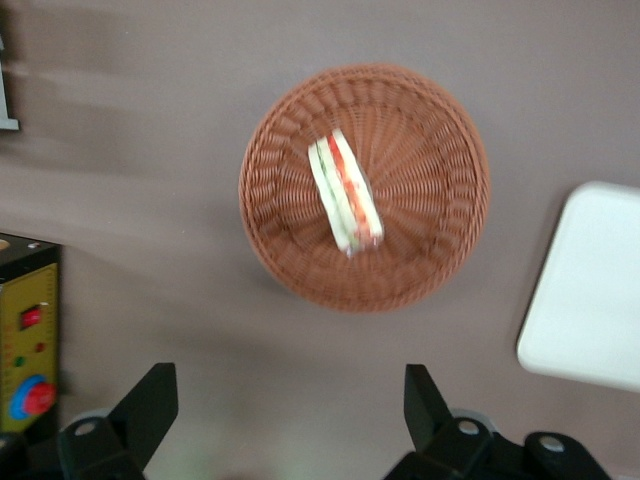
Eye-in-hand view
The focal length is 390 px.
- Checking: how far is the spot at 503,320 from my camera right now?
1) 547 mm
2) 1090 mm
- 1
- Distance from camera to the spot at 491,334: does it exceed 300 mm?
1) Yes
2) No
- 1
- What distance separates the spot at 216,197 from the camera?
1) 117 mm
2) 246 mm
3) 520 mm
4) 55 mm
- 3
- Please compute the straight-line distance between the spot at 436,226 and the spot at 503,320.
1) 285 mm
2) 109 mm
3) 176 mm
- 3
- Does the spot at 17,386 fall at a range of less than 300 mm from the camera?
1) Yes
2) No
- 2
